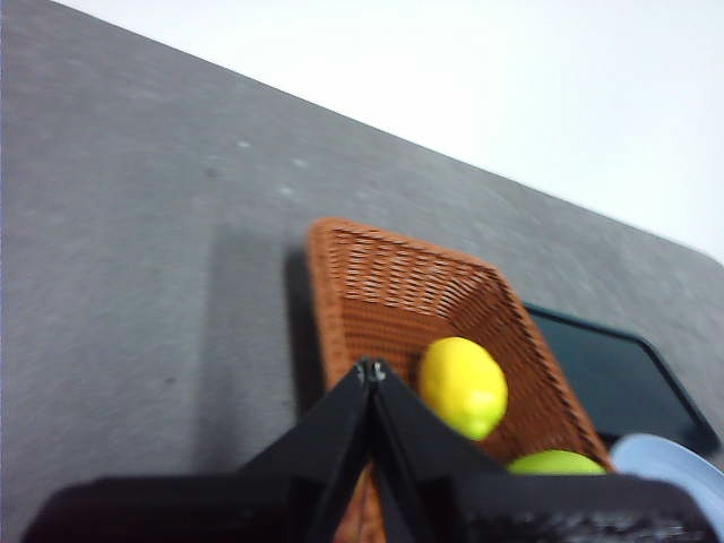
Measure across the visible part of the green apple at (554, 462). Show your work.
Actual size: about 4.6 cm
Edge pixels: (513, 462), (594, 462)
Size in the image = 594 - 513 = 81 px
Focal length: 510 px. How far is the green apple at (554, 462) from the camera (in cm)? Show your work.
Distance = focal length * actual size / size in the image = 510 * 4.6 / 81 = 29.0 cm
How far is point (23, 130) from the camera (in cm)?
40.9
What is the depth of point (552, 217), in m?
0.828
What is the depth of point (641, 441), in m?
0.434
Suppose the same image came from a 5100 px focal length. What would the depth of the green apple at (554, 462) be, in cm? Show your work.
Distance = focal length * actual size / size in the image = 5100 * 4.6 / 81 = 289.6 cm
